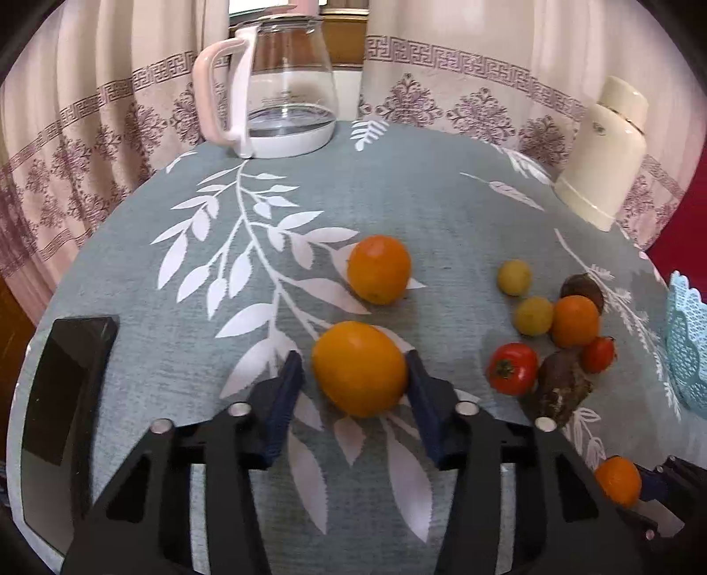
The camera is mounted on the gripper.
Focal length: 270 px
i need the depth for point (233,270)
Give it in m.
0.166 metres
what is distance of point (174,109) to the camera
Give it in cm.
35.8 centimetres
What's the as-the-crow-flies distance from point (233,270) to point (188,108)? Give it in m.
0.455 metres
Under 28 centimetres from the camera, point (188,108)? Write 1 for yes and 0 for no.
0
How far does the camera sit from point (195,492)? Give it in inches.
3.1 inches
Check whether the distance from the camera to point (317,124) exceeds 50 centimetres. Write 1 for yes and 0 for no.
0
